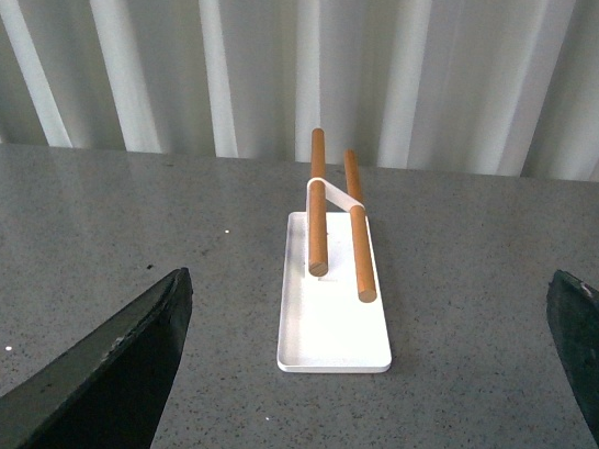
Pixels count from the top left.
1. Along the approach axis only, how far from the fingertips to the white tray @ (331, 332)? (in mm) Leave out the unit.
233
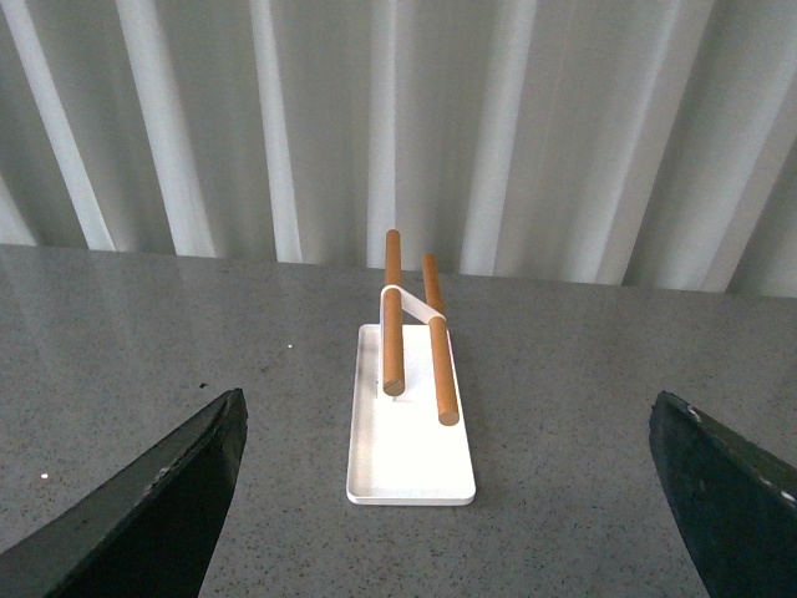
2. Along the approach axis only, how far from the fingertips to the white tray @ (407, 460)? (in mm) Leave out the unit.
235
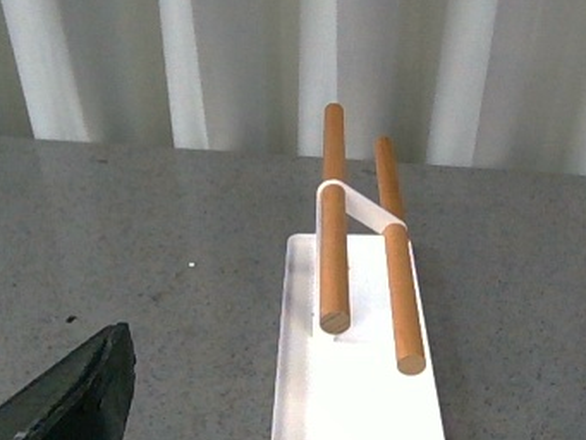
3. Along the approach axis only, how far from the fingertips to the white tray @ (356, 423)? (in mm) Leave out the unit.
233
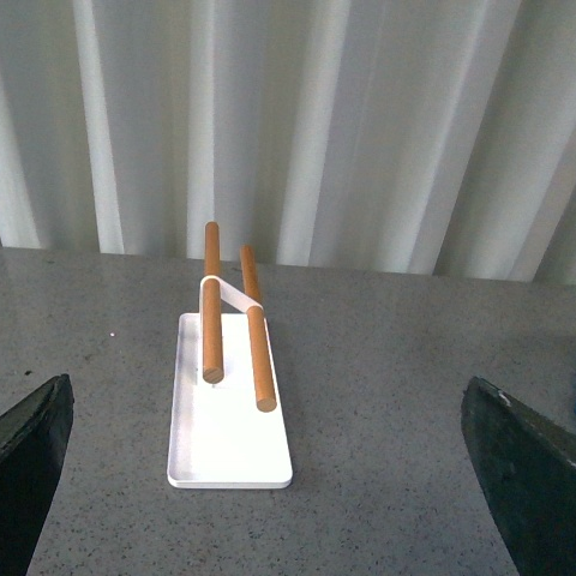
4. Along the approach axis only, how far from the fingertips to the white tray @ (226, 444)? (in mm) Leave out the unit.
233
